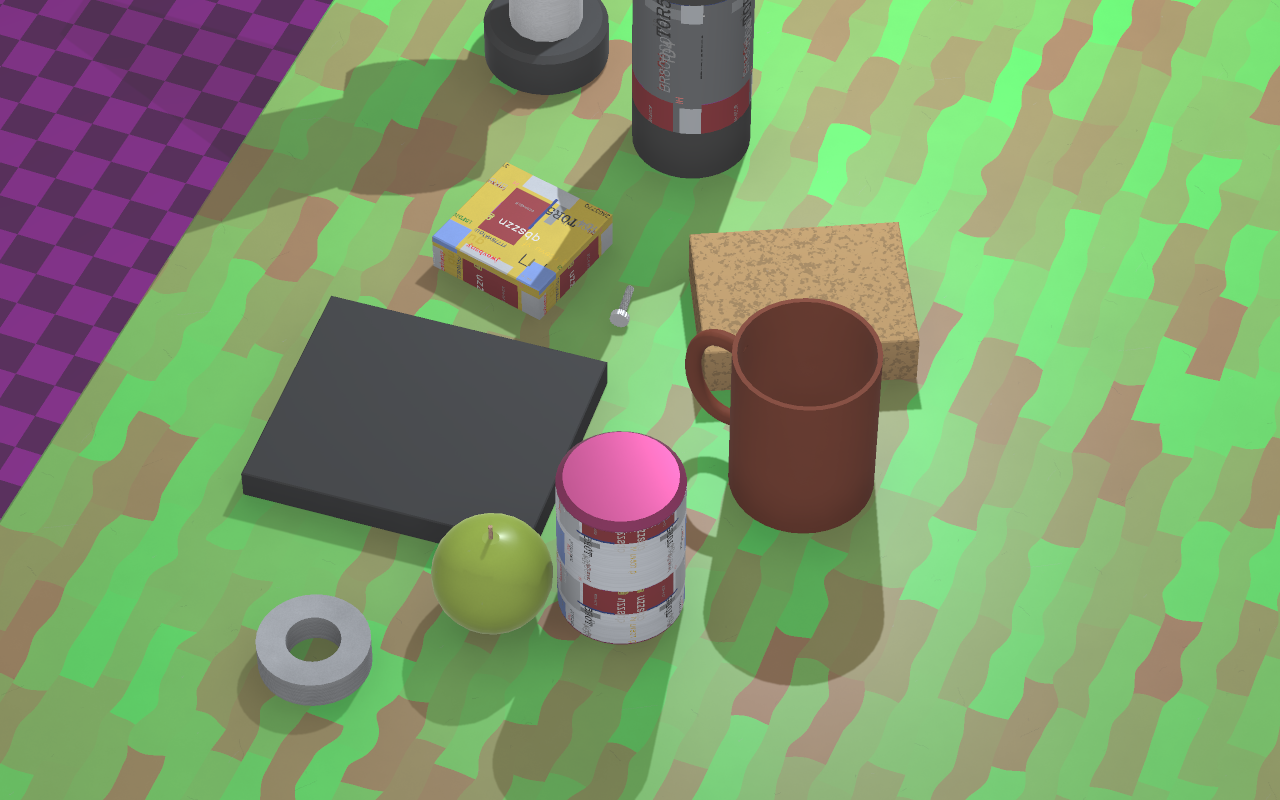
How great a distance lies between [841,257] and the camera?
2493 millimetres

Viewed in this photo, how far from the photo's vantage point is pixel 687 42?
249.8 cm

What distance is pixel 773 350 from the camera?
7.850 feet

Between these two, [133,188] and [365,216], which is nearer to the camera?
[365,216]

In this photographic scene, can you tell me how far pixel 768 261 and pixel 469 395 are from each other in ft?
0.68

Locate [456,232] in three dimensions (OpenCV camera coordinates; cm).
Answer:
(-11.4, -10.4, 251.7)

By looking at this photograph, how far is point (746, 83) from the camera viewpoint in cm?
255.3

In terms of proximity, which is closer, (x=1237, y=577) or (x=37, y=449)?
(x=1237, y=577)

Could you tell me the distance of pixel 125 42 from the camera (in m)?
3.70

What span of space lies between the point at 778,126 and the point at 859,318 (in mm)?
293

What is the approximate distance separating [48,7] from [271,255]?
1.25 meters

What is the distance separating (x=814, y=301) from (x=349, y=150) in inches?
15.19

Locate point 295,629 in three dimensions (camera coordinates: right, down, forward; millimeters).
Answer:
(-197, 132, 2328)

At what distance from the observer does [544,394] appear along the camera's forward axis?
243.9 centimetres

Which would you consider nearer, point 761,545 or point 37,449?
point 761,545

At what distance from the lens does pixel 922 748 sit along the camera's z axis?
7.516 ft

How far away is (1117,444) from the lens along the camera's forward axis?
244.1 centimetres
